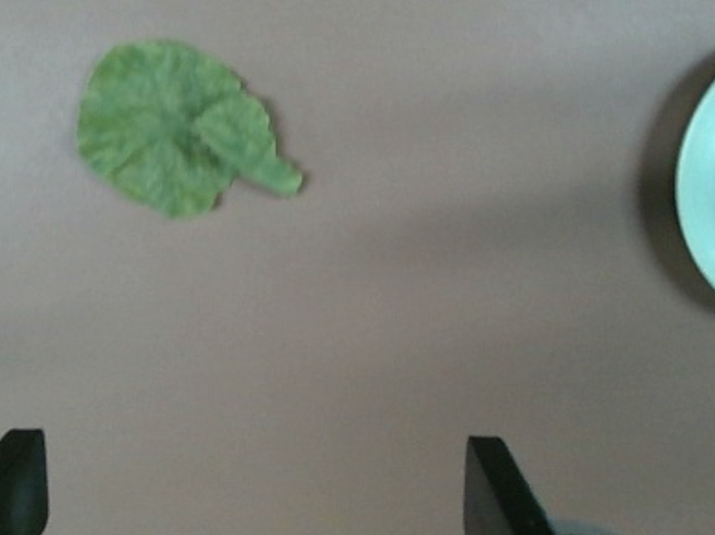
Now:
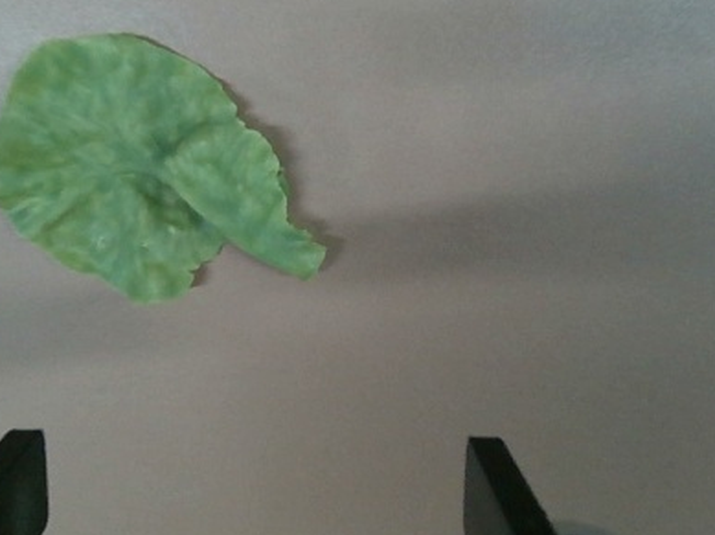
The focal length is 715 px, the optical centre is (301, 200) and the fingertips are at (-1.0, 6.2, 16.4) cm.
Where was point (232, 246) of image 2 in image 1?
[239, 179]
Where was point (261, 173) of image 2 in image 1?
[258, 125]
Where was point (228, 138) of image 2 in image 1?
[236, 104]
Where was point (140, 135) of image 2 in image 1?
[177, 105]
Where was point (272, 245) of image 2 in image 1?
[267, 174]
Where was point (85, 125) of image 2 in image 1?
[139, 102]
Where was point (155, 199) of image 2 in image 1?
[186, 149]
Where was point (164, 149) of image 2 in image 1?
[193, 114]
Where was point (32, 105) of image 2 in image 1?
[104, 90]
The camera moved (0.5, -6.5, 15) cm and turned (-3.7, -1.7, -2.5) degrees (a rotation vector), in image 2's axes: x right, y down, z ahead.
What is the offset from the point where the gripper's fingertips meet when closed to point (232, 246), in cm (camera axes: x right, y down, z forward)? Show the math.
Same point in image 1: (239, 179)
Lens distortion: small
With the camera's turn undone = (239, 179) rotated by (3.7, 1.7, 2.5) degrees = (262, 131)
Parallax in y = 131 − 246 = -115 px
Pixels from centre = 131 − 200 = -69 px
Depth = (focal length × move down − pixels from centre × move ahead) ÷ parallax = (715 × (-6.5) − (-69) × 15) ÷ (-115) = (-4647.5 − (-1035)) ÷ (-115) = -3612.5 ÷ (-115) = 31.4 cm
Right of the camera = (x − centre x) × depth ÷ focal length = (232 − 301) × 31.4 ÷ 715 = -3.0 cm
Down from the camera = (y − centre y) × depth ÷ focal length = (246 − 200) × 31.4 ÷ 715 = 2.0 cm
Offset = (right, down, depth) − fingertips = (-3.0, 2.0, 31.4) − (-1.0, 6.2, 16.4) = (-2.0, -4.2, 15.0) cm
Between the fingers? no
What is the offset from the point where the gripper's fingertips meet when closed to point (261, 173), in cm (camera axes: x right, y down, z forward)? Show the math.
Same point in image 1: (258, 125)
Lens distortion: small
With the camera's turn undone = (258, 125) rotated by (3.7, 1.7, 2.5) degrees = (283, 77)
Parallax in y = 77 − 173 = -96 px
Pixels from centre = 77 − 200 = -123 px
Depth = (focal length × move down − pixels from centre × move ahead) ÷ parallax = (715 × (-6.5) − (-123) × 15) ÷ (-96) = (-4647.5 − (-1845)) ÷ (-96) = -2802.5 ÷ (-96) = 29.2 cm
Right of the camera = (x − centre x) × depth ÷ focal length = (261 − 301) × 29.2 ÷ 715 = -1.6 cm
Down from the camera = (y − centre y) × depth ÷ focal length = (173 − 200) × 29.2 ÷ 715 = -1.1 cm
Offset = (right, down, depth) − fingertips = (-1.6, -1.1, 29.2) − (-1.0, 6.2, 16.4) = (-0.6, -7.3, 12.8) cm
Between the fingers? no
